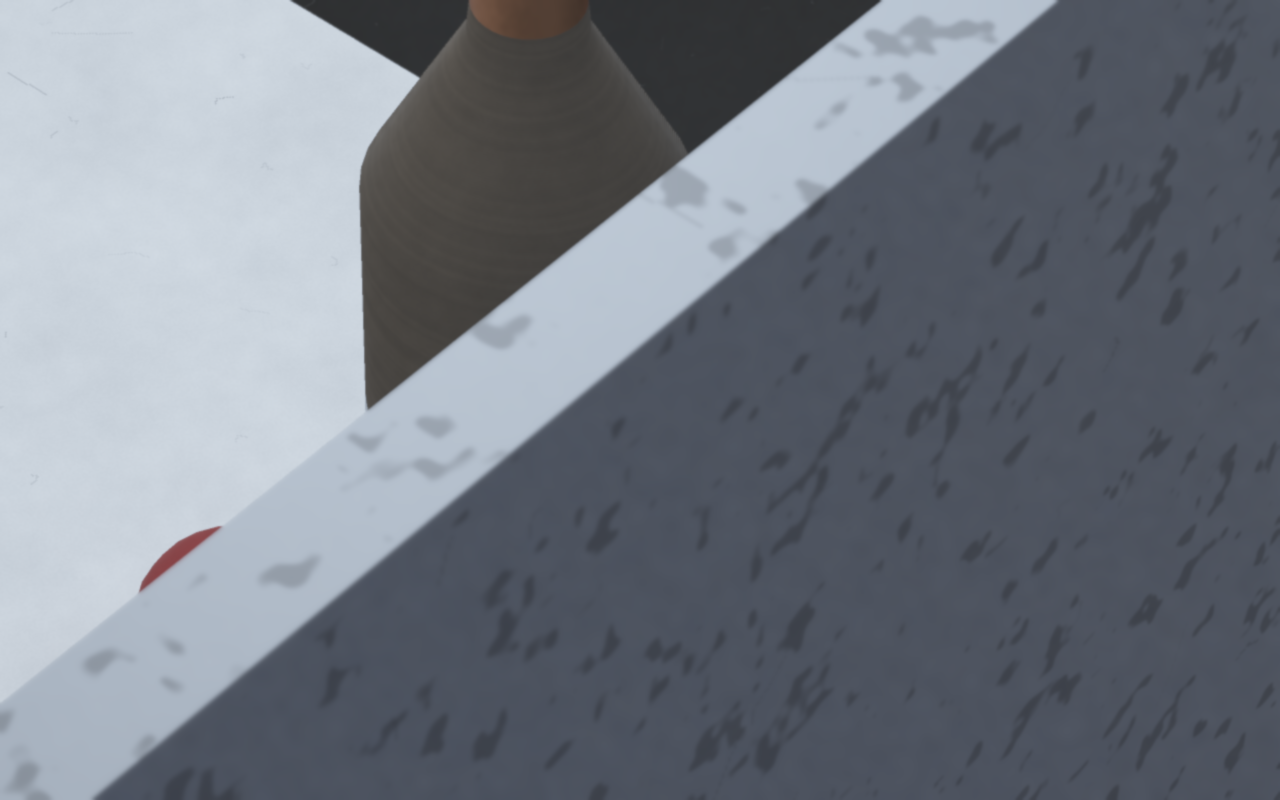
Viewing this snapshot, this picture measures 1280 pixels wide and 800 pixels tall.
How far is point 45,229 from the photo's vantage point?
145.9 cm

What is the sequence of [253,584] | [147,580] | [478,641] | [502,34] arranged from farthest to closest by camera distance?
[147,580] → [502,34] → [478,641] → [253,584]

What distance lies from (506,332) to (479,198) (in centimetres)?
49.4

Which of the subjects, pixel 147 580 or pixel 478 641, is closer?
pixel 478 641

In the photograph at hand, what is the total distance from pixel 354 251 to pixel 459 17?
1.17 meters

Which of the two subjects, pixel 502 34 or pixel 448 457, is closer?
pixel 448 457

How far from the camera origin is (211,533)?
1.29 m

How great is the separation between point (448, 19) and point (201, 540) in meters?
1.35

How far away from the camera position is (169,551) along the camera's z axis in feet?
4.25

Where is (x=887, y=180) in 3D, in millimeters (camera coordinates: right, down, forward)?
(37, -33, 649)

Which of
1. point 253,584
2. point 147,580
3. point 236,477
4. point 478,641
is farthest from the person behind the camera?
point 236,477

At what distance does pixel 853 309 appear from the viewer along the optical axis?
2.172 ft

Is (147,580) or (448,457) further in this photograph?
(147,580)

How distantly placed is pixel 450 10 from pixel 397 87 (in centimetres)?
111.4

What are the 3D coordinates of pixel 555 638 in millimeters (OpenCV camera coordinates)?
(-12, 35, 636)

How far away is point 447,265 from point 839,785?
1.253 ft

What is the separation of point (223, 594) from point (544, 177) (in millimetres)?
531

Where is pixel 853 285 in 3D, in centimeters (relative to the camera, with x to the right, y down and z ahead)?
(3.2, -1.7, 65.8)

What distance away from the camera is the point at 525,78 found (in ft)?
3.59

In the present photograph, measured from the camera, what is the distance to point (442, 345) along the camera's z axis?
3.709 ft

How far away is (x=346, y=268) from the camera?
1.45 metres

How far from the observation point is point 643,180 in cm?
111.7

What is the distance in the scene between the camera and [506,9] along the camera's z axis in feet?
3.54
